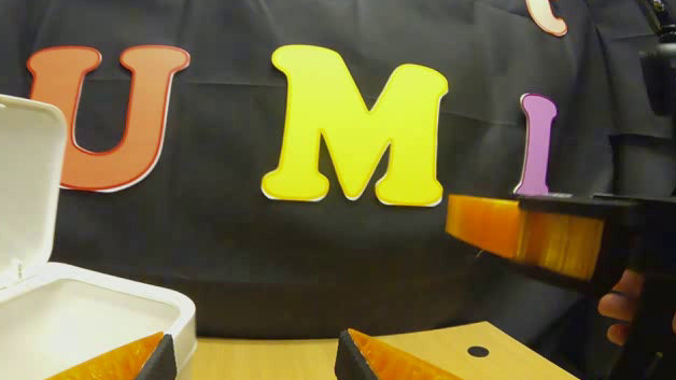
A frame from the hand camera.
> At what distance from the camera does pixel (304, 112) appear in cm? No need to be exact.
around 58 cm
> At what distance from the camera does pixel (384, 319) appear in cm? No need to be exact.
around 70 cm
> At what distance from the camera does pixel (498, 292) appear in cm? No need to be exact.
around 78 cm
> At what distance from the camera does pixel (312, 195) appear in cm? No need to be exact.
around 59 cm
